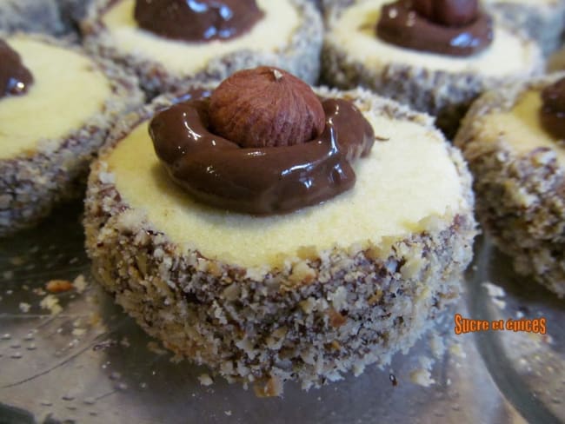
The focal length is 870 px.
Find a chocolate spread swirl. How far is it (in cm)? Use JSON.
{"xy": [261, 166], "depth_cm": 9.8}
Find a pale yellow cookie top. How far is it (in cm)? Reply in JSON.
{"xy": [339, 222], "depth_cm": 10.2}
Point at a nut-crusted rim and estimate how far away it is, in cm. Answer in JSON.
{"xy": [279, 300], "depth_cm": 9.7}
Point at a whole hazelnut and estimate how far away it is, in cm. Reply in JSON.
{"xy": [266, 109], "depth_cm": 10.3}
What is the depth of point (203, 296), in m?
0.098
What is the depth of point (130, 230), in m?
0.102
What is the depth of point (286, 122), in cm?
10.3
